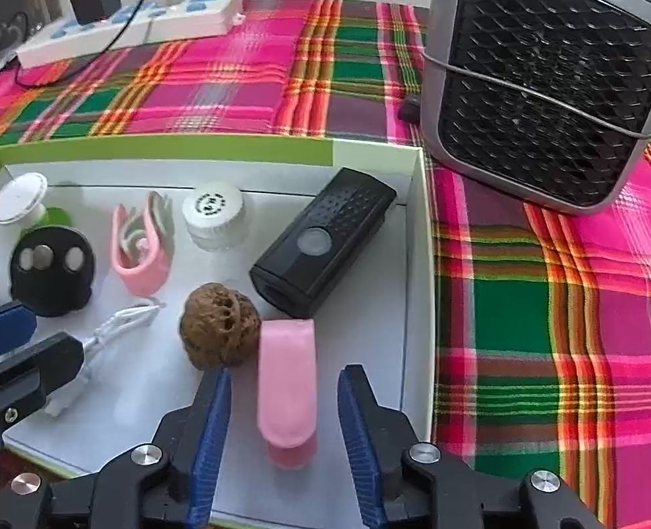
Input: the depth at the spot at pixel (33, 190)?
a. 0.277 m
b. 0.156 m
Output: b.
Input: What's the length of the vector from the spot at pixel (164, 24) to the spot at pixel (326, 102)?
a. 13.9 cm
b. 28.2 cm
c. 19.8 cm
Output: c.
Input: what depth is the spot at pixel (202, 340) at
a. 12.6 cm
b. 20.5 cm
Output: a.
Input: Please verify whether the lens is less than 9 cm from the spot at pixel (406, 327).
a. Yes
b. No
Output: b.
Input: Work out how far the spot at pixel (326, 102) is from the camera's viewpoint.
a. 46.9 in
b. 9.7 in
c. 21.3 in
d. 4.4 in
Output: b.
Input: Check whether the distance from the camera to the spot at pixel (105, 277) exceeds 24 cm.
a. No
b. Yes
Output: a.
